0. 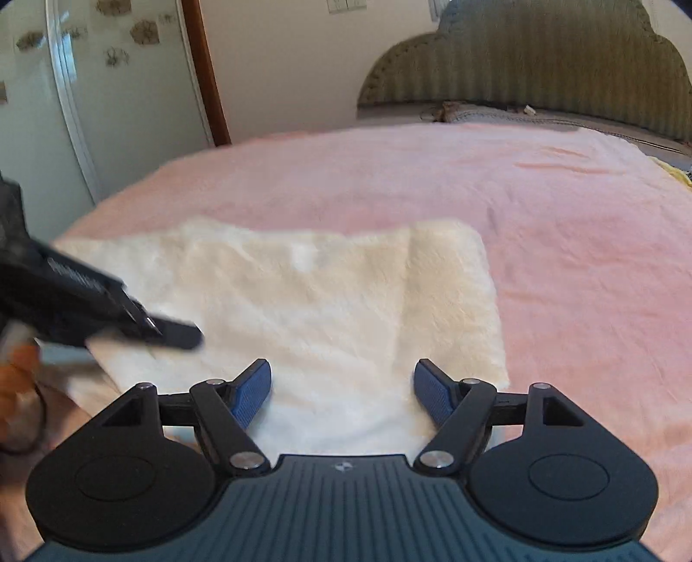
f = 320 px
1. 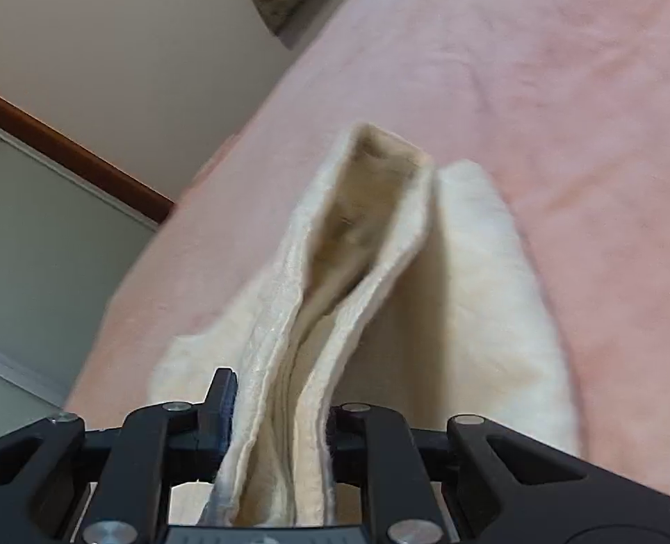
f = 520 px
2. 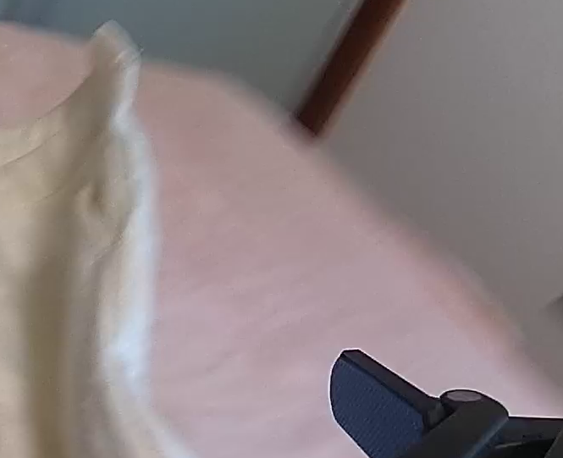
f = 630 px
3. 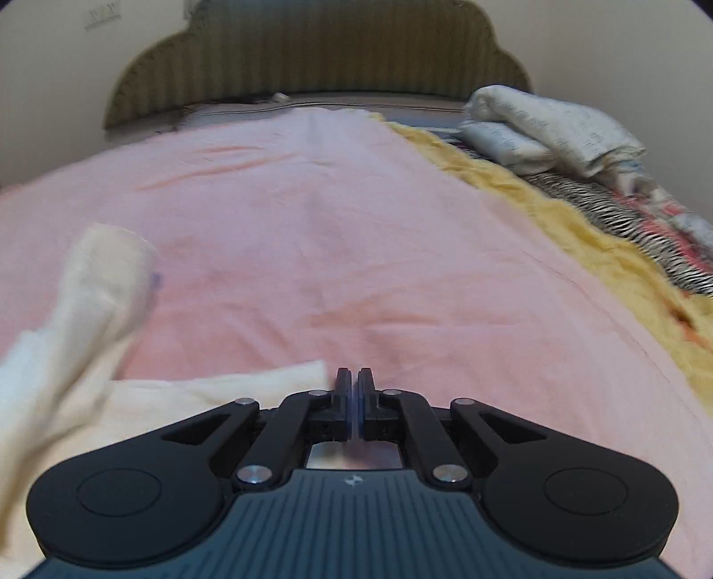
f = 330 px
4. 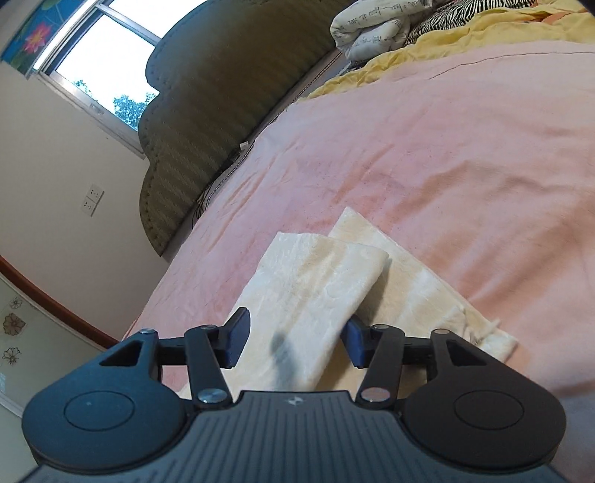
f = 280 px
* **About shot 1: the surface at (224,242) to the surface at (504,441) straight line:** 48.0 cm.
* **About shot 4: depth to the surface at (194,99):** 119.8 cm.
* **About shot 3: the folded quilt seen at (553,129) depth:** 49.4 cm.
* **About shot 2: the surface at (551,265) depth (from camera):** 126.7 cm.
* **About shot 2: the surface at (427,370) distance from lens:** 43.5 cm.
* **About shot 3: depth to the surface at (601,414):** 13.5 cm.
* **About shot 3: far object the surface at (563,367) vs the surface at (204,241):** The surface at (204,241).
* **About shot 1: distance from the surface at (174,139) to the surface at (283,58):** 46.9 cm.
